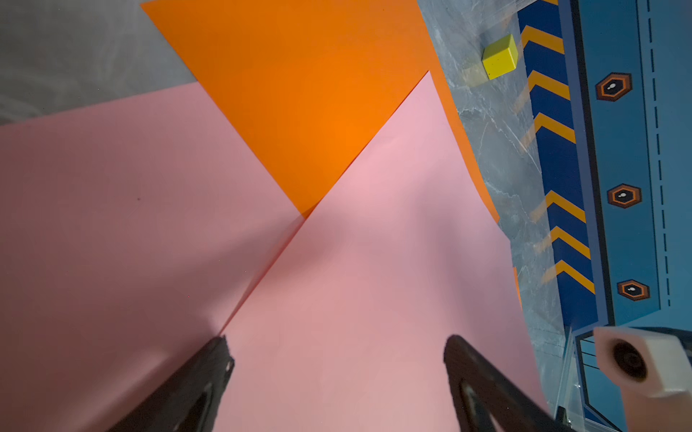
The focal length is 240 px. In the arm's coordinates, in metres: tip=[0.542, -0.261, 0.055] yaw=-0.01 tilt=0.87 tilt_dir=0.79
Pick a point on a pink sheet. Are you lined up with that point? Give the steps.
Pink sheet: pixel (373, 261)
Spot straight below the gripper: (295, 326)
Error right in the picture ≈ 0.057 m
Error up in the picture ≈ 0.027 m
Picture right, in the arm's axes = (cos(yaw), sin(yaw)) = (cos(-0.01), sin(-0.01)) = (1.000, -0.010)
Picture up, in the arm's axes = (-sin(yaw), cos(yaw)) = (0.010, 1.000)
Move = error right × picture right + error up × picture up = 0.057 × (1.000, -0.010) + 0.027 × (0.010, 1.000) = (0.057, 0.026) m
Goal = tip + move = (0.542, -0.261) + (0.057, 0.026) = (0.599, -0.235) m
Distance to move = √(0.057² + 0.026²) = 0.063 m
Lined up (within 0.02 m)? 0.063 ≥ 0.02, so no
